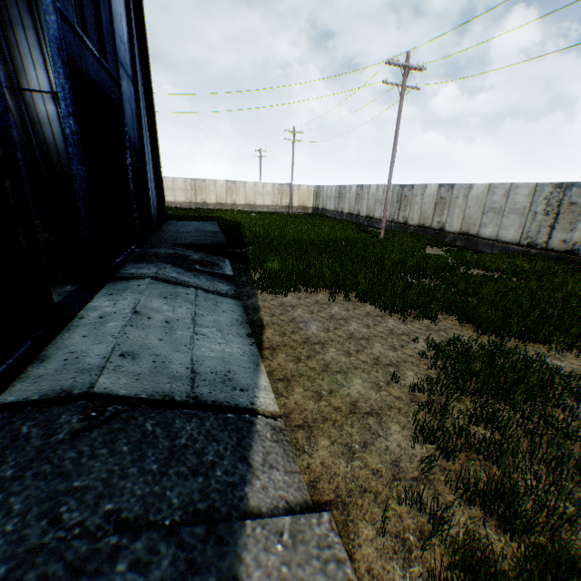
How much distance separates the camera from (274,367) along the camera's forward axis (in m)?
4.96

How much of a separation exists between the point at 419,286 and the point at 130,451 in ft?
26.7

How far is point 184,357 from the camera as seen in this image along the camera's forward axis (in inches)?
173

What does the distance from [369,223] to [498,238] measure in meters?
12.8

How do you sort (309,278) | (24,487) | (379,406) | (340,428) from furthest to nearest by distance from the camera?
(309,278) → (379,406) → (340,428) → (24,487)

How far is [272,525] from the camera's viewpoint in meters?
2.34

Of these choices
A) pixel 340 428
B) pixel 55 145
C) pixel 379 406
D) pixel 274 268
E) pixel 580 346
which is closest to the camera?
pixel 340 428

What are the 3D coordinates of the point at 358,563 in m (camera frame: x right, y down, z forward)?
(0.55, 2.23, 2.38)

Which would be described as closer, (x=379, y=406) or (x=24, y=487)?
(x=24, y=487)

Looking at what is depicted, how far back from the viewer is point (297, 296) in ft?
27.5

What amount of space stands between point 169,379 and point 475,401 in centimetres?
416

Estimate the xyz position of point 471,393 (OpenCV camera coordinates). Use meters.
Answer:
(2.74, 1.56, 4.40)

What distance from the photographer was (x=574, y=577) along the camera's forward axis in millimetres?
2355

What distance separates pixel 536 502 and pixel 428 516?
1111 millimetres

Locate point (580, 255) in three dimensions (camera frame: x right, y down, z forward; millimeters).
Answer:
(12051, -1452, 12070)

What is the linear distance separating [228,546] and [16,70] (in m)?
20.3

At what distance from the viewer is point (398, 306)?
736 cm

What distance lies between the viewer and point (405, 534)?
2.60 metres

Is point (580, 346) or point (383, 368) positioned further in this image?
point (580, 346)

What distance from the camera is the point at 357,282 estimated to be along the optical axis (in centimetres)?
909

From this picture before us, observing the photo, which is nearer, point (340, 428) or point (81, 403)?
point (81, 403)

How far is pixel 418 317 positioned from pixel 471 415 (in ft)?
11.8

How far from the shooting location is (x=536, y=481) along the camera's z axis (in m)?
2.96
